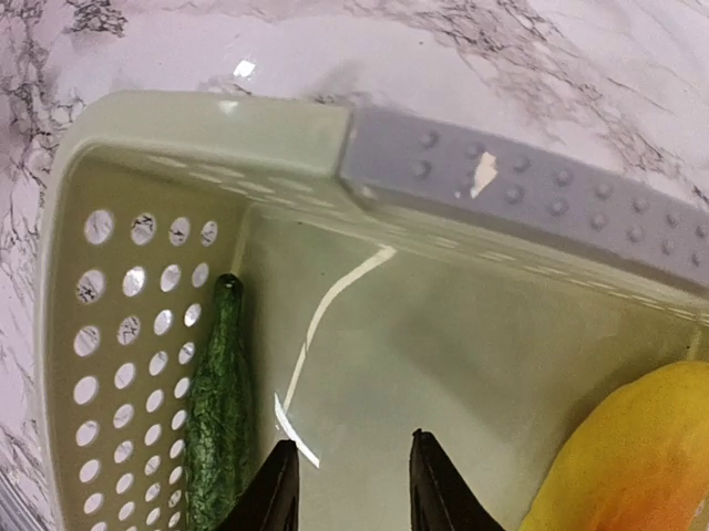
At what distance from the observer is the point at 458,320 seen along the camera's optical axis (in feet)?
0.412

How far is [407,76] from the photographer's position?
128 millimetres

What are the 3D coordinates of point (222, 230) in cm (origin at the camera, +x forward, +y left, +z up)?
(12.7, 4.3, 1.1)

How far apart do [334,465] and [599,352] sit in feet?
0.362

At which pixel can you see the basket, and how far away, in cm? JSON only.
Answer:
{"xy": [166, 122], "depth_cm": 5.7}

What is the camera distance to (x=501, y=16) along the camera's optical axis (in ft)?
0.387

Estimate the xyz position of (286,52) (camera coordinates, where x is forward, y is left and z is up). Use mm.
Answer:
(137, 24, 85)

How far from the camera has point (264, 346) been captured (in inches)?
5.61

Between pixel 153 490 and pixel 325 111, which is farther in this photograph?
pixel 153 490

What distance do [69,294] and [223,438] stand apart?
3.09 inches

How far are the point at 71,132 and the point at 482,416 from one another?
0.148m

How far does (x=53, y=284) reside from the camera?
0.225 feet

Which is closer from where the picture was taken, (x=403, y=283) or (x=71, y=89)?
(x=403, y=283)

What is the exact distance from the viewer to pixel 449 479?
71 millimetres

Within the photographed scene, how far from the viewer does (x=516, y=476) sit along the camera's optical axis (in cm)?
12.0

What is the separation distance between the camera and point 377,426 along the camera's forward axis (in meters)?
0.134

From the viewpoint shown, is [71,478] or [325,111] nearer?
[325,111]

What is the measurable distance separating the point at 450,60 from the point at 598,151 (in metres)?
0.064
